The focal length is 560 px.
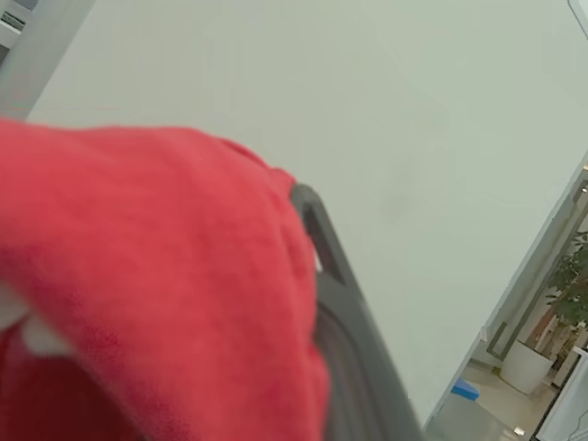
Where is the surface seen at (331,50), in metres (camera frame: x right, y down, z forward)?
(0.042, -0.189, 0.600)

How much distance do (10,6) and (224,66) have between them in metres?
0.200

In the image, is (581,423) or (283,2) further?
(581,423)

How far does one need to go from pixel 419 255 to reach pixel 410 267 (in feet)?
0.074

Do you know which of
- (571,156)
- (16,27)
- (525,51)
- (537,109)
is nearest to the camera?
(16,27)

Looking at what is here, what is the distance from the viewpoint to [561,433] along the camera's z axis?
3.253 metres

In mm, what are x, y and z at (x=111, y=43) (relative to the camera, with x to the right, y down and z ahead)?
(-161, -155, 464)

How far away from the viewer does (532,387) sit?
404.1 centimetres

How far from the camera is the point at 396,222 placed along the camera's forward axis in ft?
2.666

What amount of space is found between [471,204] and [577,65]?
288mm

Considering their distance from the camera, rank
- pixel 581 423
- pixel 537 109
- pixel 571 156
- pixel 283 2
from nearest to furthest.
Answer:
pixel 283 2 < pixel 537 109 < pixel 571 156 < pixel 581 423

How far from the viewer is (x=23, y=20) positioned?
42.2 cm

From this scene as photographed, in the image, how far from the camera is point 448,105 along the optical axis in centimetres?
75.3

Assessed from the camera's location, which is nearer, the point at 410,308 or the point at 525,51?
the point at 525,51

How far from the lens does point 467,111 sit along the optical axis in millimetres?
784

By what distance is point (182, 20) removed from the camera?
0.488 meters

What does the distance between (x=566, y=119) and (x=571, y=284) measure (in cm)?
347.5

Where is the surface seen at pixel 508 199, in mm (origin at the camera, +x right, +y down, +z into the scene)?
(362, -36, 952)

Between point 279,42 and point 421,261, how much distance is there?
467 millimetres

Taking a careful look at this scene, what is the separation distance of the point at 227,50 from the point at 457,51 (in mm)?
344

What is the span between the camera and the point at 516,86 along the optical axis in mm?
829

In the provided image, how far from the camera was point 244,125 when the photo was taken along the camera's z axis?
22.60 inches

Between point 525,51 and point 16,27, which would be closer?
point 16,27
